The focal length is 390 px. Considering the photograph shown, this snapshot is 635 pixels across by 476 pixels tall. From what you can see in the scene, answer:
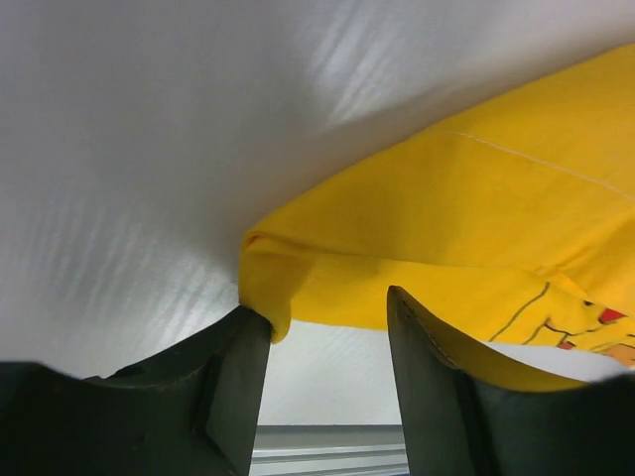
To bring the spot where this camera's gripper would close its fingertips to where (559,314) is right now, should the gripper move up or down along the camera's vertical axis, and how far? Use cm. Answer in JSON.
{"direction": "down", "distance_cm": 2.0}

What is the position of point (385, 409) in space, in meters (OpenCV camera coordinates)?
(0.042, 0.114, 0.259)

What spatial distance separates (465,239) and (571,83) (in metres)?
0.057

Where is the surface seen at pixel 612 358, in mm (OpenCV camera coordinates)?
(198, 82, 262)

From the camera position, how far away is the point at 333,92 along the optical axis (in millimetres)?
94

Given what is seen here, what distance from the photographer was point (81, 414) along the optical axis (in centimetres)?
4.5

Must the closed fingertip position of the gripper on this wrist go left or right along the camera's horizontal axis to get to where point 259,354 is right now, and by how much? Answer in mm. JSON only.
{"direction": "left", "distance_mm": 23}

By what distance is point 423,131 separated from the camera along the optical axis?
0.109 metres

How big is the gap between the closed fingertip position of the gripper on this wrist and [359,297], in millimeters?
14

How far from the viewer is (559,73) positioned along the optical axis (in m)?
0.107

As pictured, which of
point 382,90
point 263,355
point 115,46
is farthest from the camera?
point 263,355

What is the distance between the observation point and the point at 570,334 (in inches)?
8.35

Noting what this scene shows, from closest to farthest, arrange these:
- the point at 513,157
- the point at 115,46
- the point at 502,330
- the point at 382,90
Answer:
the point at 115,46 < the point at 382,90 < the point at 513,157 < the point at 502,330

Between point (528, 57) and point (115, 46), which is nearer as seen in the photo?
point (115, 46)

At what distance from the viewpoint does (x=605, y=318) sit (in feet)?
0.682

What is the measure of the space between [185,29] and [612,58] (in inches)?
4.48

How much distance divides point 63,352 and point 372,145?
127 mm

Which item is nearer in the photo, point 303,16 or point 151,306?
point 303,16

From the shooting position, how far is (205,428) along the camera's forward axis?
0.258 ft

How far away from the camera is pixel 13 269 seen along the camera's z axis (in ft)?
0.346

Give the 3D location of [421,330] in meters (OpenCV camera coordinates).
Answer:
(0.024, 0.023, 0.096)

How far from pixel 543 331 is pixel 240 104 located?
0.196m

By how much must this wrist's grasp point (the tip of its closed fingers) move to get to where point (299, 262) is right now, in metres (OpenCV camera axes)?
(-0.009, -0.011, -0.019)

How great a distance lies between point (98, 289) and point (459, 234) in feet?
0.397

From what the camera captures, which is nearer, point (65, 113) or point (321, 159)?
point (65, 113)

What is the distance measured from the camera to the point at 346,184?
0.115 metres

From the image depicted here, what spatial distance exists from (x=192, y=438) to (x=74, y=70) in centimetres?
7.6
